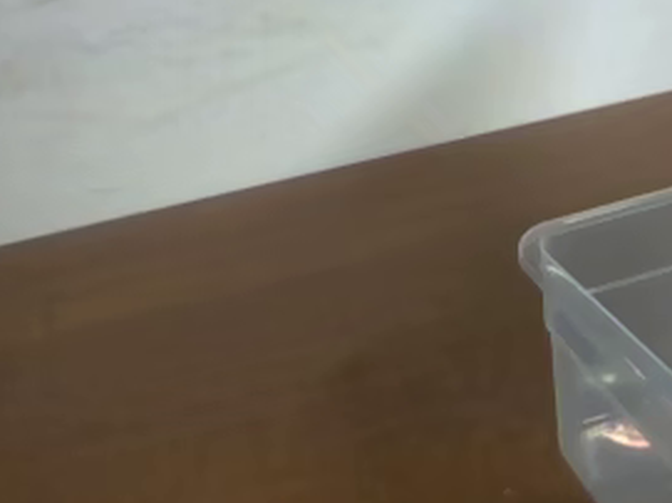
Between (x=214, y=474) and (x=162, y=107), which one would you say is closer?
(x=214, y=474)

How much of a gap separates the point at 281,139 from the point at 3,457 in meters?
0.325

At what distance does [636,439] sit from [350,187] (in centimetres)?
37.2

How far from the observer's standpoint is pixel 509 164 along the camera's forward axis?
0.596 meters

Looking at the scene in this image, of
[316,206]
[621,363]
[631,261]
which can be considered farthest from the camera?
[316,206]

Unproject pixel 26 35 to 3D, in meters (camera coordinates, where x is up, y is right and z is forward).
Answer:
(0.149, -0.215, 0.553)

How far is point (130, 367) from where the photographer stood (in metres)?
0.438

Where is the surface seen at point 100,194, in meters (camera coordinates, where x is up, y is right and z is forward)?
(0.043, -0.181, 0.611)

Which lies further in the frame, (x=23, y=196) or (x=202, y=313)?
(x=23, y=196)

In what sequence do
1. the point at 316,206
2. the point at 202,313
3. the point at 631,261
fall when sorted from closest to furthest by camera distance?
the point at 631,261, the point at 202,313, the point at 316,206

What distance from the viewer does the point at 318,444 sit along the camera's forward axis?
0.363 meters

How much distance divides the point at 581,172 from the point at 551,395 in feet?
0.802

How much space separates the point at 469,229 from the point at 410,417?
18.3 cm

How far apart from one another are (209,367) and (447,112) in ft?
1.042

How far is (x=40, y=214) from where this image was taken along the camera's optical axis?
0.608 meters

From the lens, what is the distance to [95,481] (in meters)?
0.363

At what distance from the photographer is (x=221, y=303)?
485 mm

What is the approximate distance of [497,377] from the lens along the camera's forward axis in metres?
0.385

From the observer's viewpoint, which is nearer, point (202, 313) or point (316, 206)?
point (202, 313)

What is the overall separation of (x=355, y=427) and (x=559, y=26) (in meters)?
0.401

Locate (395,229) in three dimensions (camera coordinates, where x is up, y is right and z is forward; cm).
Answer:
(1.4, 3.9, 53.6)

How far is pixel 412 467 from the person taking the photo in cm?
34.2

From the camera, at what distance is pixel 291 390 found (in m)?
0.401
